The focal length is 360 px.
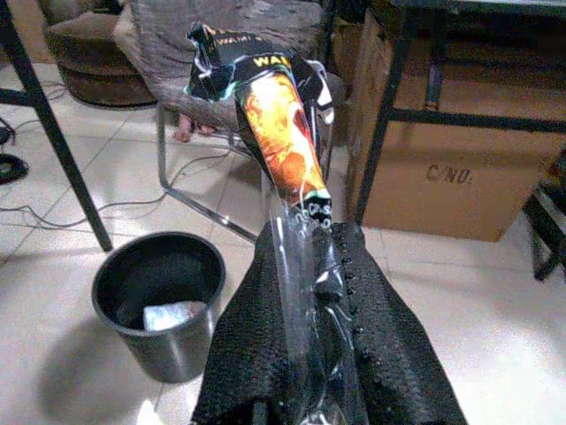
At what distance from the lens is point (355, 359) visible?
60mm

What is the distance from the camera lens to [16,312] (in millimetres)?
890

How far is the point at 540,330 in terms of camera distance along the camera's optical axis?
0.906m

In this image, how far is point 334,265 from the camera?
73 mm

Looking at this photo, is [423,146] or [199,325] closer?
[199,325]

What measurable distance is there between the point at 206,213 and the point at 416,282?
66.9 centimetres

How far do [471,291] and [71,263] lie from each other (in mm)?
1108

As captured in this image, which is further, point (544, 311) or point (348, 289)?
point (544, 311)

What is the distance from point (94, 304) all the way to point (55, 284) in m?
0.404

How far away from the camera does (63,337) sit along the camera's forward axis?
0.849m

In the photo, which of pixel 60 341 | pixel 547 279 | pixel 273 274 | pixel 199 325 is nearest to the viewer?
pixel 273 274

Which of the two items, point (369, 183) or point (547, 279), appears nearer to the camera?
point (369, 183)

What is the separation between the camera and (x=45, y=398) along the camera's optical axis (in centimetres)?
75.8

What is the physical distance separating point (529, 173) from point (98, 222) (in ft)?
3.785

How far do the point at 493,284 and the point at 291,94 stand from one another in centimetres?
109.3

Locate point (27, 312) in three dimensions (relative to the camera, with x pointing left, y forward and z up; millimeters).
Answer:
(628, 891, -261)

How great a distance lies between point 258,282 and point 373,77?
1.058 meters

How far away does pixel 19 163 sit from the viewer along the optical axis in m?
1.297

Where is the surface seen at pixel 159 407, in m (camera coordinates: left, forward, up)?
(0.255, 0.750, -0.418)

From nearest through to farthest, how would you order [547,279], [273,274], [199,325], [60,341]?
[273,274]
[199,325]
[60,341]
[547,279]

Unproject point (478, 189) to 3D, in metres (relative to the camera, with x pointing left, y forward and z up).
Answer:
(-0.548, 1.006, 0.048)

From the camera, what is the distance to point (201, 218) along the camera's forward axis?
45.66 inches

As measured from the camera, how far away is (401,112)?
0.763 metres
